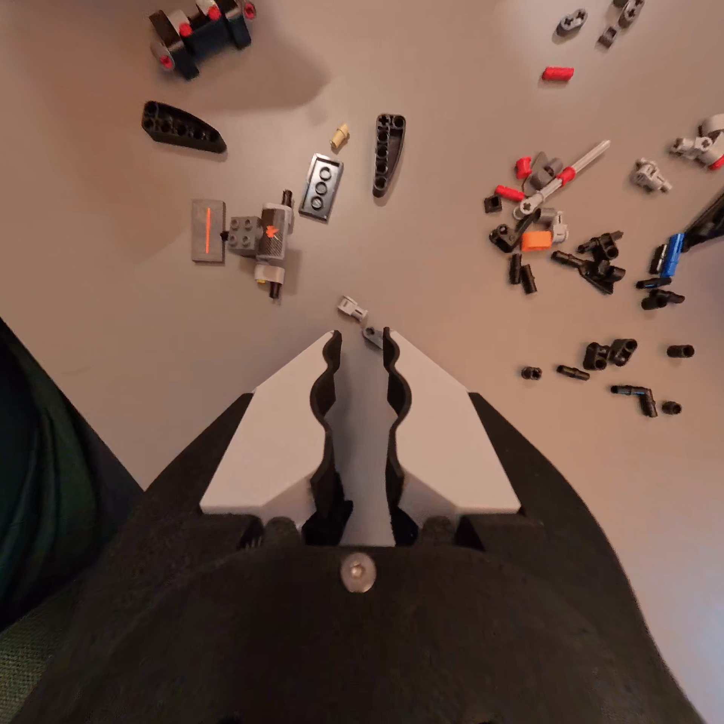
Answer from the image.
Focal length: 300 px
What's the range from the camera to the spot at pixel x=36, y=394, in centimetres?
About 21.0 centimetres from the camera.

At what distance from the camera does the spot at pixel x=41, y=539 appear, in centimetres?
21.5 centimetres from the camera.

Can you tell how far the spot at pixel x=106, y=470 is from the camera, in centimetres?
Around 23.9 centimetres.

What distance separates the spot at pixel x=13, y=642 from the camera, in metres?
The camera is 0.213 metres from the spot at pixel x=13, y=642.

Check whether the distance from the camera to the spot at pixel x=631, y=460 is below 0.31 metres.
yes

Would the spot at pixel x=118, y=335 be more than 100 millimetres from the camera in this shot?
yes

